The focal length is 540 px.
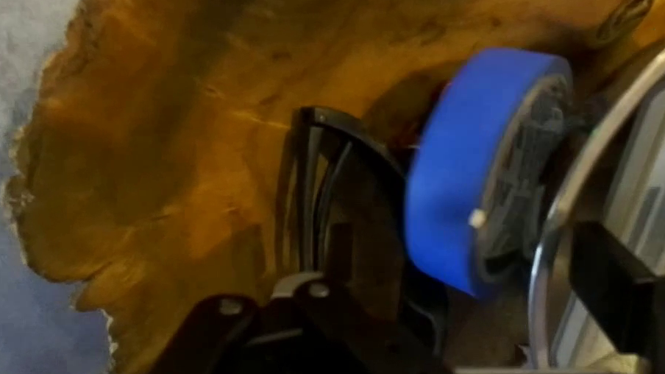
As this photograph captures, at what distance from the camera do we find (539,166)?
0.179m

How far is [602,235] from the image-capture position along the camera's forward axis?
0.476 ft

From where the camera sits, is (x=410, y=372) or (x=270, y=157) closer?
(x=410, y=372)

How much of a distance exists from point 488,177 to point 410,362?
8.7 cm

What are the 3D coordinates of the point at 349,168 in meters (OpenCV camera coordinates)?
(0.007, -0.007, 0.207)

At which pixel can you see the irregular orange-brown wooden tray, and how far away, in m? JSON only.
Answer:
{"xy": [198, 109], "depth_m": 0.184}

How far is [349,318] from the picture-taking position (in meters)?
0.107

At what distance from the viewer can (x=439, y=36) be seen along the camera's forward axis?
20.9 cm

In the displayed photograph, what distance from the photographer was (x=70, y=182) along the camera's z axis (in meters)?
0.161

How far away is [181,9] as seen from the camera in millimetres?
160

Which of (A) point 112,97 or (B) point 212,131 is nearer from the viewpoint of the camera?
(A) point 112,97

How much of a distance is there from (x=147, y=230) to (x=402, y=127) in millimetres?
105

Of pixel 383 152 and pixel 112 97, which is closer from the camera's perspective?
pixel 112 97

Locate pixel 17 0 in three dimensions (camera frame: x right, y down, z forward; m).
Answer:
(-0.105, -0.062, 0.188)

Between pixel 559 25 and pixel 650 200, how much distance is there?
79 mm

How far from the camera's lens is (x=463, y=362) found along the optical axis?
0.237 m

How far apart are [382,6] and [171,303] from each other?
12.8cm

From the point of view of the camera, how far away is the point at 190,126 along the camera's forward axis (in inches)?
7.26
